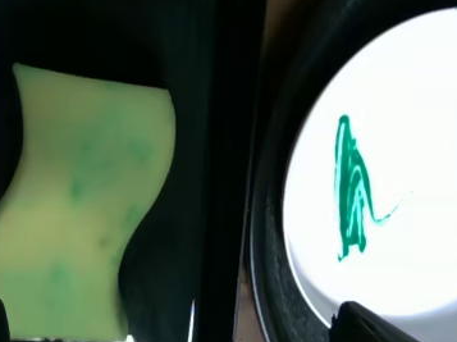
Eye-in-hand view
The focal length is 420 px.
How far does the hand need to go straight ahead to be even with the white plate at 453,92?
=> 15.2 cm
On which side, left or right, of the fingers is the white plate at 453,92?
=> right
